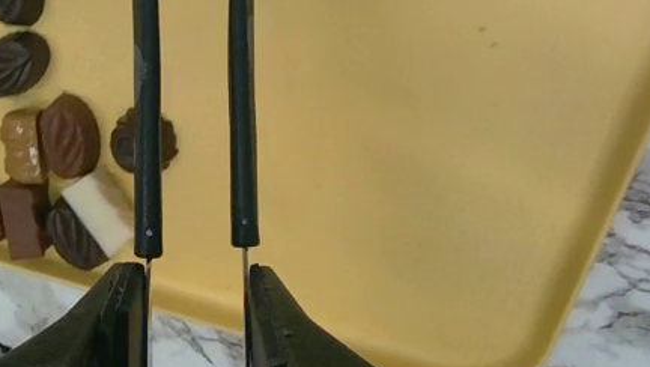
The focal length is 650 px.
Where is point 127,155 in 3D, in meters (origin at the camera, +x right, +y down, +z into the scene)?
(-0.082, -0.012, 0.261)

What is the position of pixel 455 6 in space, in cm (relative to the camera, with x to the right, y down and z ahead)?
(4.6, -6.5, 25.0)

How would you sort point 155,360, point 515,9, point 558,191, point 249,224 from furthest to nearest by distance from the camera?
point 155,360, point 558,191, point 515,9, point 249,224

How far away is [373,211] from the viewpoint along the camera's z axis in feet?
0.92

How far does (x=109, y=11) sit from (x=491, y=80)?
0.15m

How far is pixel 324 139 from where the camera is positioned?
270 mm

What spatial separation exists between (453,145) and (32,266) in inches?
7.65

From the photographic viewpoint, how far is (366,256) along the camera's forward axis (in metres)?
0.29

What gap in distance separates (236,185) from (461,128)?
147mm

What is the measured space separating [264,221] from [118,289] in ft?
0.54

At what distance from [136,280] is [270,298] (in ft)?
0.10

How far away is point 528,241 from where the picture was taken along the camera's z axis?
0.28 meters

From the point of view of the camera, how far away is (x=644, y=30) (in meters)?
0.25

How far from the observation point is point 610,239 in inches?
11.00

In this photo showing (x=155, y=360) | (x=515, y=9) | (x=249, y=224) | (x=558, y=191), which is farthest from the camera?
(x=155, y=360)

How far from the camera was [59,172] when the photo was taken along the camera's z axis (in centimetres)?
26.7

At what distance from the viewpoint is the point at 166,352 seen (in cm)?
31.4

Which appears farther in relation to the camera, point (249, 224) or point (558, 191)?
point (558, 191)

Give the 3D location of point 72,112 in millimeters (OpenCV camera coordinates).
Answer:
(-106, -30, 262)

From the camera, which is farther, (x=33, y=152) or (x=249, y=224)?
(x=33, y=152)

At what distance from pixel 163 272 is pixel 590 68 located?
19.4cm

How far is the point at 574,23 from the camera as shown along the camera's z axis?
0.25 meters

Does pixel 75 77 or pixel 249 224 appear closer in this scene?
pixel 249 224
